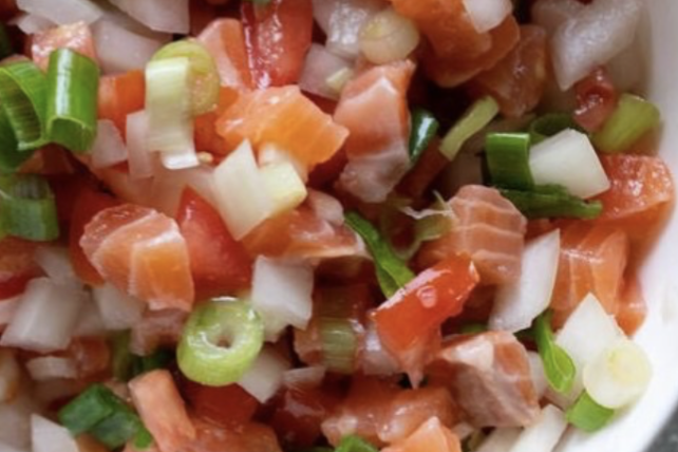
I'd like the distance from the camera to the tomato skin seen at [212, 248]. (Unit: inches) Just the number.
11.9

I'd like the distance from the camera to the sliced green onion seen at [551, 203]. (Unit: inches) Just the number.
12.2

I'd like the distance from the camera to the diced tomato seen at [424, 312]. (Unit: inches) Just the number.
11.8

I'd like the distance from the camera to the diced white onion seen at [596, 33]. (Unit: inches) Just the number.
12.2

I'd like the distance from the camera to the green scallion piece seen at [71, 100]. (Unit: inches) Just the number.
11.6

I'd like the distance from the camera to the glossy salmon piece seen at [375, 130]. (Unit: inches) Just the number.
11.8

